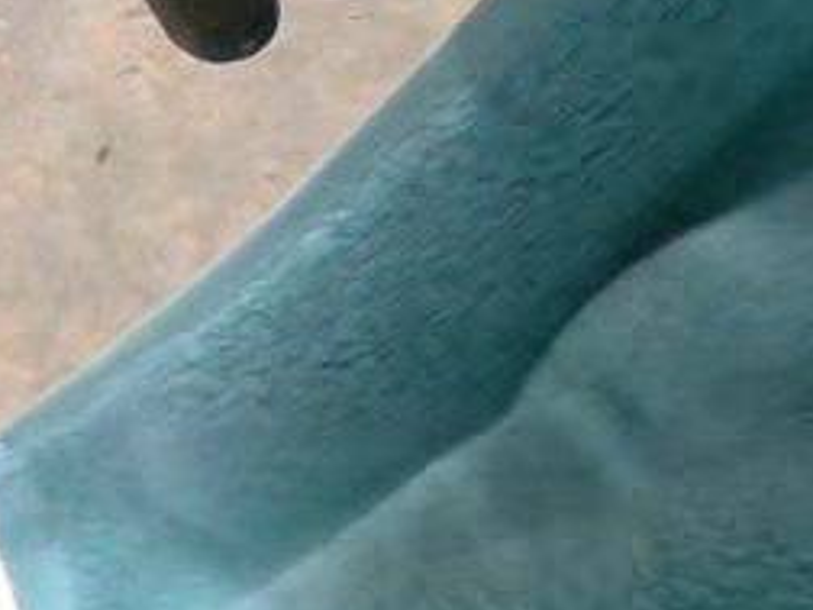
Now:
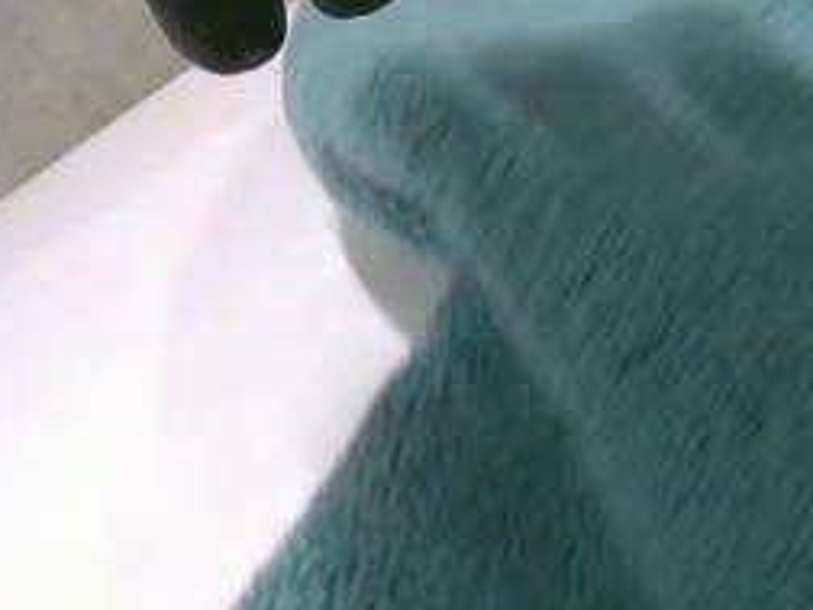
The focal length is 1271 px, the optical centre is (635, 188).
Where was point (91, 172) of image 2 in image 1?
out of view
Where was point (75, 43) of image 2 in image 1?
out of view
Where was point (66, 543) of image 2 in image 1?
out of view
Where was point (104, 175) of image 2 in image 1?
out of view
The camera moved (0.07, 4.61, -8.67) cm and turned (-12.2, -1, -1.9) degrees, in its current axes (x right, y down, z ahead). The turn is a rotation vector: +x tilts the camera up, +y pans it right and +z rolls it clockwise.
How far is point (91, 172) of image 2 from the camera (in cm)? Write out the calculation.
Match in image 1: out of view, so can't triangulate
Depth ≈ 56.8 cm
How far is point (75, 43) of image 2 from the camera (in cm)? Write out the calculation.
Match in image 1: out of view, so can't triangulate
Depth ≈ 62.2 cm
